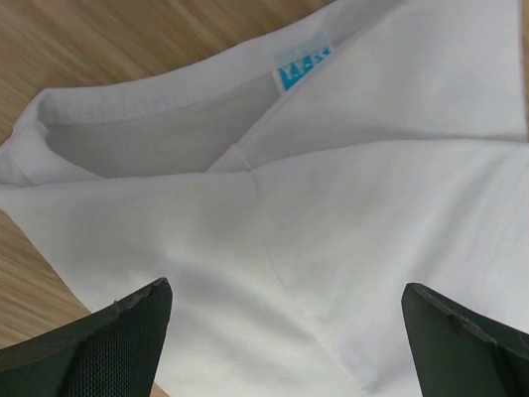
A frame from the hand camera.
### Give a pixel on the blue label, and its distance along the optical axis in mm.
[300, 74], 149 mm

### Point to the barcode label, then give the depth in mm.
No barcode label in view, so I can't say.

